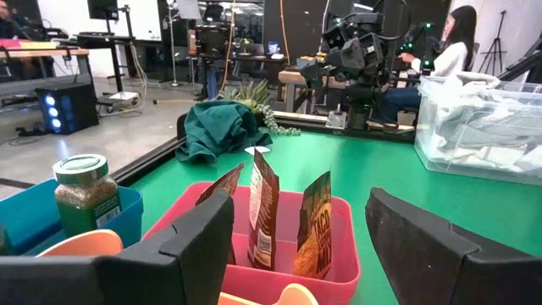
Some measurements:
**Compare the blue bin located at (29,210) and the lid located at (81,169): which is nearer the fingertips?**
The lid

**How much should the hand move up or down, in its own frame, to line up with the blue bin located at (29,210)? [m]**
0.102m down

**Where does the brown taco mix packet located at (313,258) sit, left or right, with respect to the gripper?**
Right

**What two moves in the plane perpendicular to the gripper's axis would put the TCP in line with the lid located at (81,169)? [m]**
0.192m left, 0.045m down

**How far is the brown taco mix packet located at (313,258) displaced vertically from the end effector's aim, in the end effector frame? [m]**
0.113m down

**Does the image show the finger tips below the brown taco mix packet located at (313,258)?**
No

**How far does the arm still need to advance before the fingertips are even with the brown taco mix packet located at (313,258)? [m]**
0.100m

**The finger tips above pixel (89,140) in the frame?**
No

